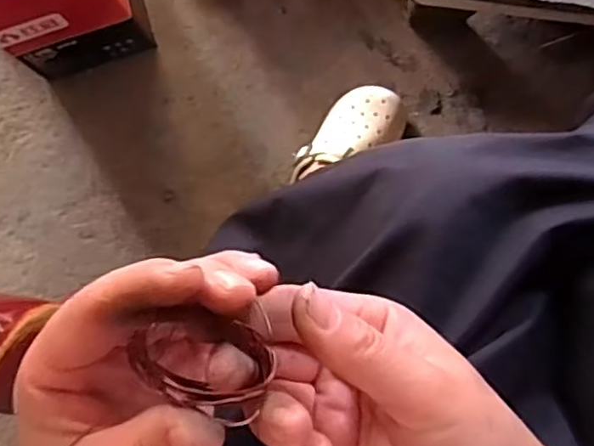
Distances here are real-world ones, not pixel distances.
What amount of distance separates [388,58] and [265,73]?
0.189 m

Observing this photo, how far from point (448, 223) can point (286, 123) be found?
21.45 inches

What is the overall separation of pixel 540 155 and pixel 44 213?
774 millimetres

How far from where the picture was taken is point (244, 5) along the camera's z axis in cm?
94.0

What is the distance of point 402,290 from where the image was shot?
0.412m

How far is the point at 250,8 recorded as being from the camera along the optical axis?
93.9 cm

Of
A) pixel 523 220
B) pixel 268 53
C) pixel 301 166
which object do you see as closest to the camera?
pixel 523 220

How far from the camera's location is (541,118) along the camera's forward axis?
0.882 metres

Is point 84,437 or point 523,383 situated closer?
point 84,437

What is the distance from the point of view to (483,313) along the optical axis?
0.392 m

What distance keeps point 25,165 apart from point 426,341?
86.8 centimetres

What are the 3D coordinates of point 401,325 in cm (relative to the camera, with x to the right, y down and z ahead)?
(4.2, 3.9, 24.3)

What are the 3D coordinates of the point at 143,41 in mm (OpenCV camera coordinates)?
(-231, -280, 931)

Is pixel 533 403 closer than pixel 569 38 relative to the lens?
Yes

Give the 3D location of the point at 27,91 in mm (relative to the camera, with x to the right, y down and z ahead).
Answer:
(-416, -210, 975)

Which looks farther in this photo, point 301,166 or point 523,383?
point 301,166

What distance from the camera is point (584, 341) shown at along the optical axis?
1.254ft

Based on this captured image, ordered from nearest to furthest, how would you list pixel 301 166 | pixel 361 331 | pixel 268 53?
pixel 361 331
pixel 301 166
pixel 268 53

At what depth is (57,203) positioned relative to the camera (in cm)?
94.9

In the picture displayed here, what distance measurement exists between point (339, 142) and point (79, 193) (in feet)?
1.320

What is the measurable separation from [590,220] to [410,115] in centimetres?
54.5

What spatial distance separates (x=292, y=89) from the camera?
0.917 metres

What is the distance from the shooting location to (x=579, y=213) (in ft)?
1.235
